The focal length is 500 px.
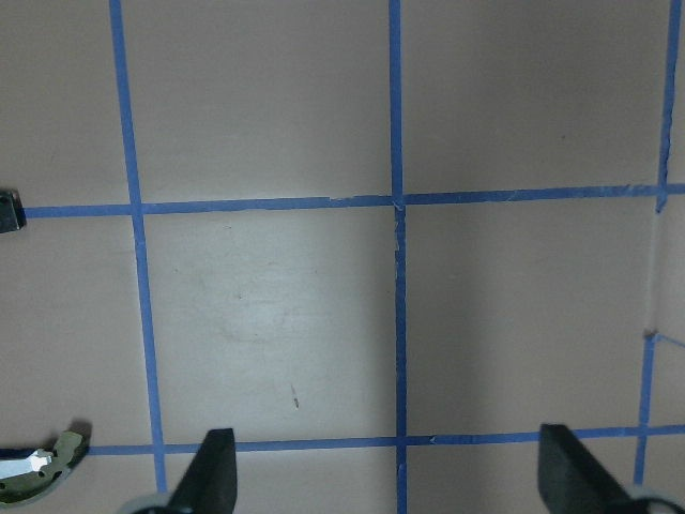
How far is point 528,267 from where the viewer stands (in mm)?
466

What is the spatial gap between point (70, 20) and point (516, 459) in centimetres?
58.2

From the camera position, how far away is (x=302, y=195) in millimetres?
454

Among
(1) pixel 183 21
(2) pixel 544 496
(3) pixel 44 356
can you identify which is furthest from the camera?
(3) pixel 44 356

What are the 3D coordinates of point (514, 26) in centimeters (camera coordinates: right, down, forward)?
(14.7, -20.2, 43.0)

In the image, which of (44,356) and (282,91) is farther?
(44,356)

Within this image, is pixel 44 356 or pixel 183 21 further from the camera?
pixel 44 356

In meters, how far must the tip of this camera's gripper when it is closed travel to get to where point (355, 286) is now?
0.31

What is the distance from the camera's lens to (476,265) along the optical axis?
0.47 metres

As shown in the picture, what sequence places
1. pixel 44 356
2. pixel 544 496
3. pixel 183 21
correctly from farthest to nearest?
pixel 44 356 → pixel 183 21 → pixel 544 496

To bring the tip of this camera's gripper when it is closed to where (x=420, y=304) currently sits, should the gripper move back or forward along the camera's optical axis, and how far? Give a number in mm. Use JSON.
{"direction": "forward", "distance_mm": 311}

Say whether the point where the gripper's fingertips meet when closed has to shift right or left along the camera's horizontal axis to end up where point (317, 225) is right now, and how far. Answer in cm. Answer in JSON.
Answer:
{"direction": "left", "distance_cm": 3.8}

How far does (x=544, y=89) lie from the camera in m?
0.44

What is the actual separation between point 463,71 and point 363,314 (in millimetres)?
237

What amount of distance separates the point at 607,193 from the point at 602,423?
8.96 inches

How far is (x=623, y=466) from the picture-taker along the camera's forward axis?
1.641ft

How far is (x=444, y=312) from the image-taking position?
47.3 cm

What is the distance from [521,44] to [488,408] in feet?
1.11

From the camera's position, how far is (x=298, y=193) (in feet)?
1.49

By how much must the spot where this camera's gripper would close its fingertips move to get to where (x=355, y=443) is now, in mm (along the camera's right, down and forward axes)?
(-2, 127, 334)

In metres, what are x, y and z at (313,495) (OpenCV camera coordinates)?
(-0.033, 0.240, 0.504)

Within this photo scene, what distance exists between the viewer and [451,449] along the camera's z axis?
0.50 meters

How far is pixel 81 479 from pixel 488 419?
413mm

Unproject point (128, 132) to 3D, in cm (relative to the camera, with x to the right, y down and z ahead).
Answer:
(-19.3, -11.3, 44.4)

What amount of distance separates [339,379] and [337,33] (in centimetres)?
31.7

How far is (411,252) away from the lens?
0.46 m

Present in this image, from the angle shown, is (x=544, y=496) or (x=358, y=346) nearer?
(x=544, y=496)
